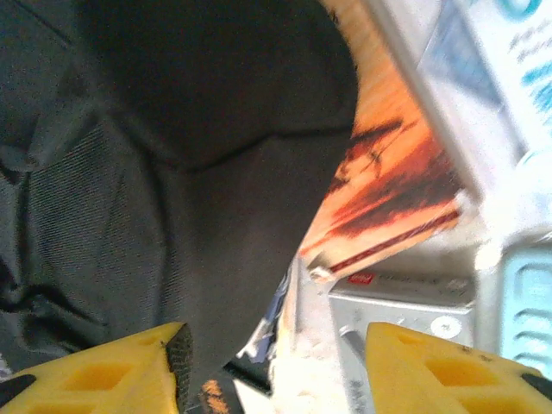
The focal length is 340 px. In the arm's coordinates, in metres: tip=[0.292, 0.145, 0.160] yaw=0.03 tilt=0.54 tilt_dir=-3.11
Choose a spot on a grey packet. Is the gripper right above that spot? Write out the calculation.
Grey packet: at (405, 302)
Where the gripper would land: (392, 188)
Error right in the image ≈ 0.020 m
Error up in the image ≈ -0.066 m
Image right, in the arm's axes = (cos(yaw), sin(yaw)) = (cos(0.03), sin(0.03)) = (1.000, 0.030)
Image up, in the arm's axes = (-sin(yaw), cos(yaw)) = (-0.030, 1.000)
Move = error right · image right + error up · image up = 0.020 · (1.000, 0.030) + (-0.066) · (-0.030, 1.000) = (0.022, -0.065) m
Goal = tip + move = (0.292, 0.145) + (0.022, -0.065) = (0.314, 0.080) m
Distance to move = √(0.022² + (-0.065)²) = 0.069 m
Lined up (within 0.02 m)? 0.069 ≥ 0.02, so no
